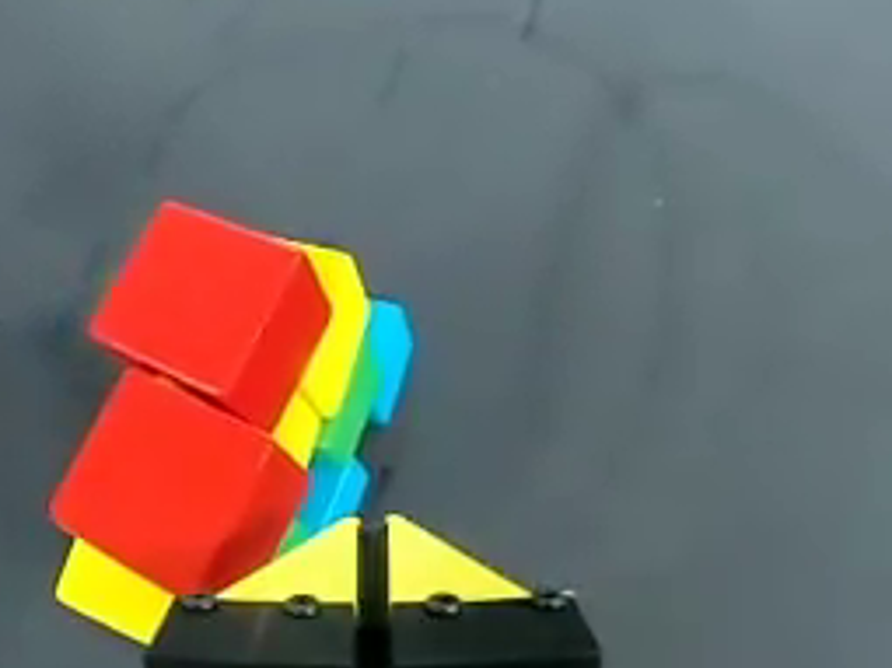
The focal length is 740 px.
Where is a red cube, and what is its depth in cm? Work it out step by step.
Pixel: (215, 302)
Edges: (180, 383), (258, 231)
Apparent size = √((258 − 180)² + (383 − 231)²) = 171 px
Real size ≈ 3.1 cm
Distance from the camera = focal length × real size ÷ apparent size = 740 × 3.1 ÷ 171 = 13.4 cm
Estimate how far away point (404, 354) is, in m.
0.230
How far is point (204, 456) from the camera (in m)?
0.115
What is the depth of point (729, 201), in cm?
25.2
